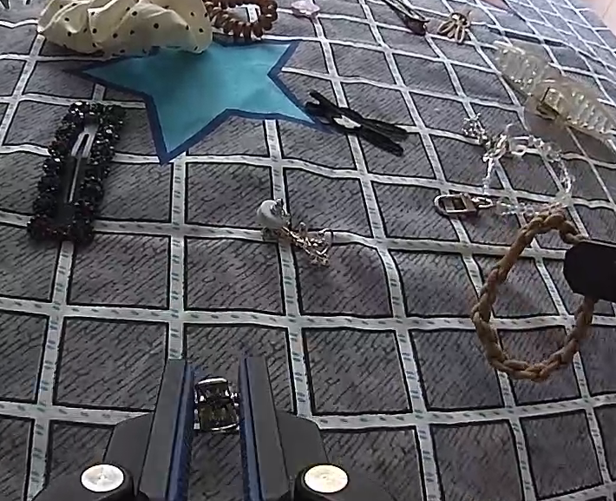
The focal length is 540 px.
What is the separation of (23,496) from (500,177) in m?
0.264

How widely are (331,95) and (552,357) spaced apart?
0.576 feet

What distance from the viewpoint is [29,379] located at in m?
0.157

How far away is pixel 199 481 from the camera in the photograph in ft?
0.502

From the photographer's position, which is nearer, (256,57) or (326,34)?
(256,57)

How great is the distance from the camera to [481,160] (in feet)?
0.933

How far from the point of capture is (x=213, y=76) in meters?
0.273

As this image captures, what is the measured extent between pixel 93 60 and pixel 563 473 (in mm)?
300

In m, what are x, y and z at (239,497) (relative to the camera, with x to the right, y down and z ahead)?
(-0.019, 0.076, 0.153)

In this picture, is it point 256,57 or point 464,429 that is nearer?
point 464,429

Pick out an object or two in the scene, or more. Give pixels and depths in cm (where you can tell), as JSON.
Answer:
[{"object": "polka-dot scrunchie", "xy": [126, 13], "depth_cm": 23.9}, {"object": "silver hair clip", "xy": [214, 404], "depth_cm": 13.2}, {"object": "black beaded barrette", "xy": [78, 174], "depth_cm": 20.6}, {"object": "grey checked bedspread", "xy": [4, 339], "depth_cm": 16.1}, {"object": "small pearl charm", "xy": [291, 230], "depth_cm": 22.0}, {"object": "brown coil hair tie", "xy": [243, 13]}]

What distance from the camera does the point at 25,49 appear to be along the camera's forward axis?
0.841ft

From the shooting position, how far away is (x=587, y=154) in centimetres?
32.2

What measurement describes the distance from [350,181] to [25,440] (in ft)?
0.572

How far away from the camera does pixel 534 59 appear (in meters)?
0.327

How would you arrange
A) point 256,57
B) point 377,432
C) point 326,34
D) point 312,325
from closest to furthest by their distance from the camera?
point 377,432 < point 312,325 < point 256,57 < point 326,34

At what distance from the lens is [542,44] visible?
1.347 feet

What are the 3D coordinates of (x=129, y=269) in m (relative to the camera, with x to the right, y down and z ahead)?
(-0.066, 0.007, 0.192)
